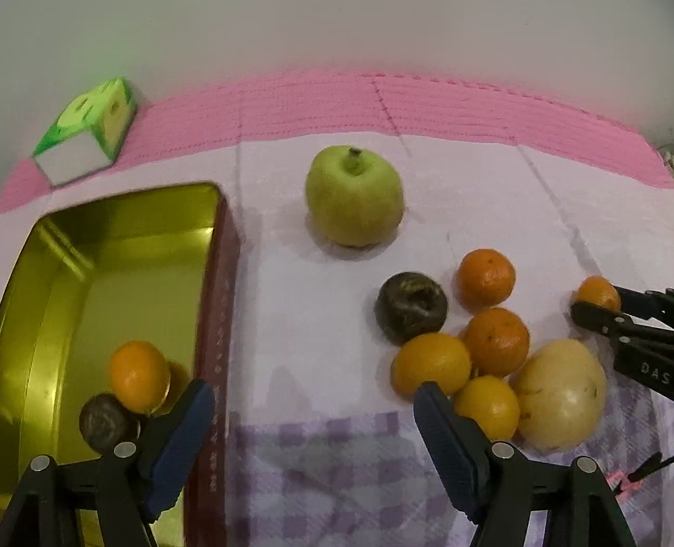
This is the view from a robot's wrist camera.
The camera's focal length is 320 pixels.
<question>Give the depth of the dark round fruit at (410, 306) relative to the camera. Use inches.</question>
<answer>6.8 in</answer>
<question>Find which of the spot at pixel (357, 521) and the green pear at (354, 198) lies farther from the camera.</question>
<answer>the green pear at (354, 198)</answer>
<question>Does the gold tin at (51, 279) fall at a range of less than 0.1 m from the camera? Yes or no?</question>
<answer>no</answer>
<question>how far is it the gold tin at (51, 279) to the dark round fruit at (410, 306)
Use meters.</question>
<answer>0.279 m</answer>
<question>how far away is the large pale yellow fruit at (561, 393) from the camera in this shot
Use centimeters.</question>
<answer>12.7 cm</answer>
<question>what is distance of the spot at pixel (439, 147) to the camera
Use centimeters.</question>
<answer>28.9 cm</answer>
